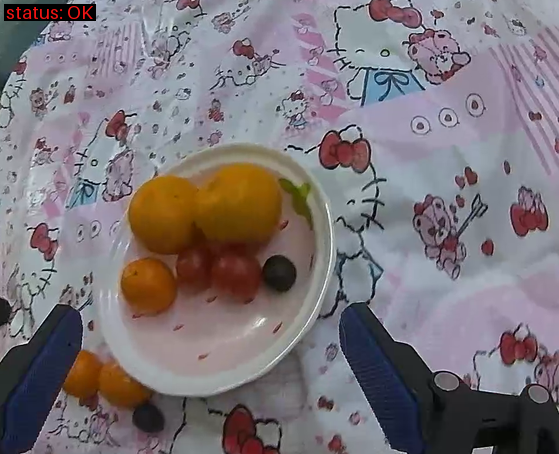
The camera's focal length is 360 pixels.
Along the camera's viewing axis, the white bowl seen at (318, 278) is 21.6 centimeters out.
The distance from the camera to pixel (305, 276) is 23.3 centimeters.
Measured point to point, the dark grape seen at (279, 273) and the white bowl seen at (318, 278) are 3.1 centimeters apart.
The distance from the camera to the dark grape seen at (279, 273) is 23.6 centimeters.
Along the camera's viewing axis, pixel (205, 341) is 24.7 centimeters out.
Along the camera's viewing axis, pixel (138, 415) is 22.8 centimeters out.
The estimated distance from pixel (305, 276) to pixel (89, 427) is 22.1 centimeters.
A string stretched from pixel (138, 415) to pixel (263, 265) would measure 14.6 centimeters.
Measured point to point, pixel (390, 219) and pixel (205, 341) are 15.1 centimeters apart.
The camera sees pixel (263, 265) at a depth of 24.1 centimeters.
